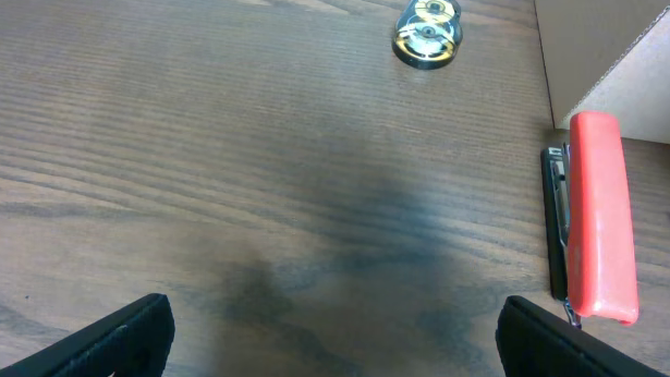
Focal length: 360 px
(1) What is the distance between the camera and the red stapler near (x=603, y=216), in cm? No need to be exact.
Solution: I'd say 16 centimetres.
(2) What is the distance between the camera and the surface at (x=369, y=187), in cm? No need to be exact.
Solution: I'd say 20 centimetres.
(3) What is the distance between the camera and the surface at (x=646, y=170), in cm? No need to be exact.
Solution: I'd say 21 centimetres.
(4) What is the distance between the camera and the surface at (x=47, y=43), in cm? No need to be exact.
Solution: I'd say 25 centimetres.
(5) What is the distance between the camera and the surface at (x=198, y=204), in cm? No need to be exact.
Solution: I'd say 19 centimetres.
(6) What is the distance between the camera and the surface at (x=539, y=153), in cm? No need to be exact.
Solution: I'd say 21 centimetres.
